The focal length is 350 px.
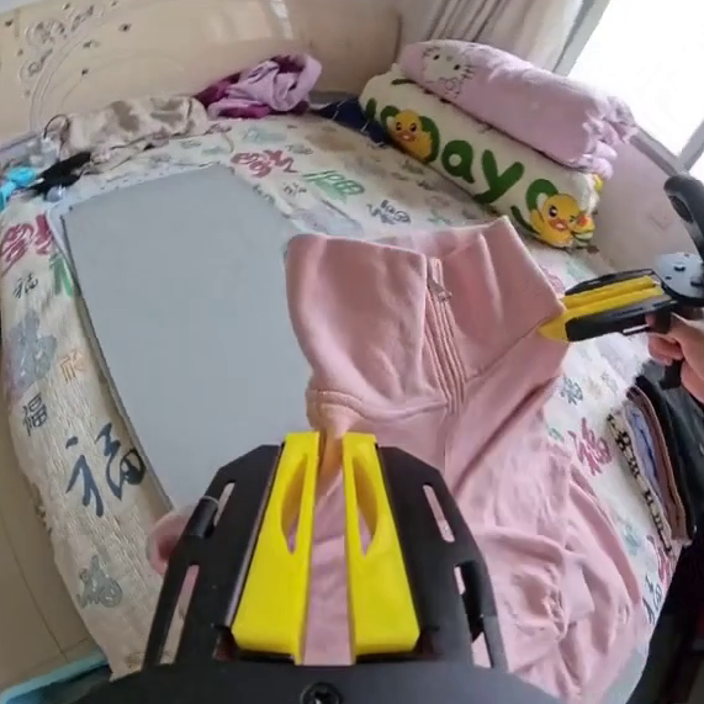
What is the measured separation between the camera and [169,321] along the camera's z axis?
0.497 metres

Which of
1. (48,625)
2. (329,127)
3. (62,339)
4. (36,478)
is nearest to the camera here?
(48,625)

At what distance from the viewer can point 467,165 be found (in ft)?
3.652

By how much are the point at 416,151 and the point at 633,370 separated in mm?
1062

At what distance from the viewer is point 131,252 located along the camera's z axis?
1.914 ft

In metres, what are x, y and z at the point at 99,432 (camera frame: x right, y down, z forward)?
(-0.336, 0.091, 0.378)

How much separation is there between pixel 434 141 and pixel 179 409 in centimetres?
124.6

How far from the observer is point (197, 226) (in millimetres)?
671

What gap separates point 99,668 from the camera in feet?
0.696

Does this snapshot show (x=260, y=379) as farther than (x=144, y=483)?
Yes

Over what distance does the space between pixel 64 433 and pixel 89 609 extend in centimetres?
23.6

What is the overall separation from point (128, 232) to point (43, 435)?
1.473 feet

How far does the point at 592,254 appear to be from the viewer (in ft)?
4.403

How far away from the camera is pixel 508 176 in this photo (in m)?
1.025

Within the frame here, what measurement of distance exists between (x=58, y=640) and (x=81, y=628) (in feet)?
0.153

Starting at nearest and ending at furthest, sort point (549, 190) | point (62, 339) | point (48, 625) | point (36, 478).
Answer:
point (48, 625) → point (36, 478) → point (62, 339) → point (549, 190)

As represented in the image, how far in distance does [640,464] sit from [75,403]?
1.036m

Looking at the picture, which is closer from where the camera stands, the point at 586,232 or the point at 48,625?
the point at 48,625

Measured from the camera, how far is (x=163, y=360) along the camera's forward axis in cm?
45.1

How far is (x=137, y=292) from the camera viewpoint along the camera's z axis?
0.520 metres

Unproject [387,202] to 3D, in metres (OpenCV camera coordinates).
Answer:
(0.101, -0.420, 0.946)

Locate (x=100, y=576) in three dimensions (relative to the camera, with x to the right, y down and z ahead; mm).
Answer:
(-290, 240, 272)
